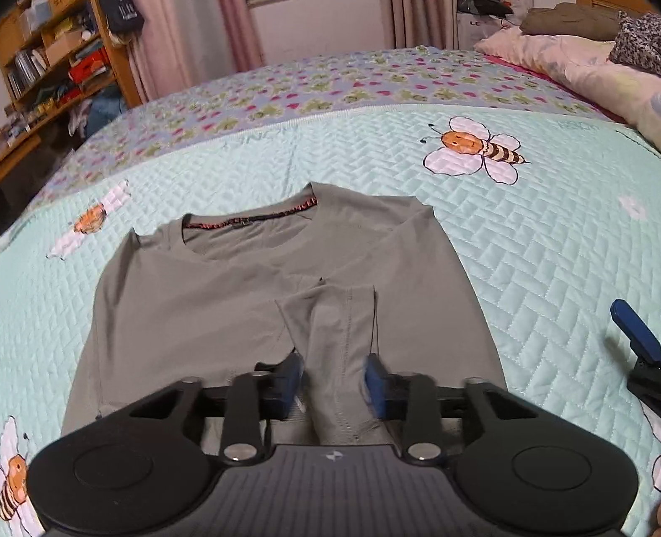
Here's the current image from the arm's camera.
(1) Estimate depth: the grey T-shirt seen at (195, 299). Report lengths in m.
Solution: Its depth is about 0.228m.
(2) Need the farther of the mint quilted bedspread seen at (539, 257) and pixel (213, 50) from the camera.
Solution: Pixel (213, 50), by depth.
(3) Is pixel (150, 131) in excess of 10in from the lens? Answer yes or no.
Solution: yes
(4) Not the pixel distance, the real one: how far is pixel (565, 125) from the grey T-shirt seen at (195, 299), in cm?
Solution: 62.5cm
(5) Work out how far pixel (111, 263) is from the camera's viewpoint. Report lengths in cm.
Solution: Its depth is about 25.5cm.
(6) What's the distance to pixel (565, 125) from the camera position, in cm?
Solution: I'd estimate 40.4cm.
